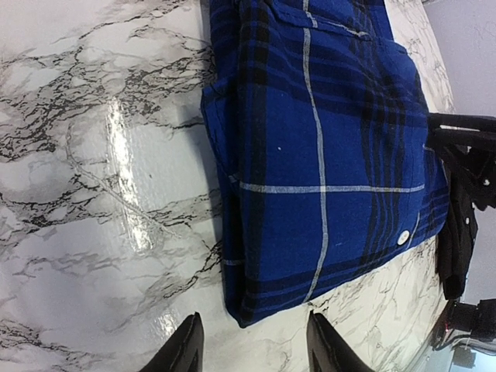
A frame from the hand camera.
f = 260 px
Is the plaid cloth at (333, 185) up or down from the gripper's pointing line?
up
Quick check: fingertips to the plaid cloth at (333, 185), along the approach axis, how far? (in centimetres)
approx. 5.7 cm
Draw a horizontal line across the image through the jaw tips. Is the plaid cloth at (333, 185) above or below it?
above
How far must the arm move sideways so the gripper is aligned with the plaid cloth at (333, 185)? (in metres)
right: 0.040 m
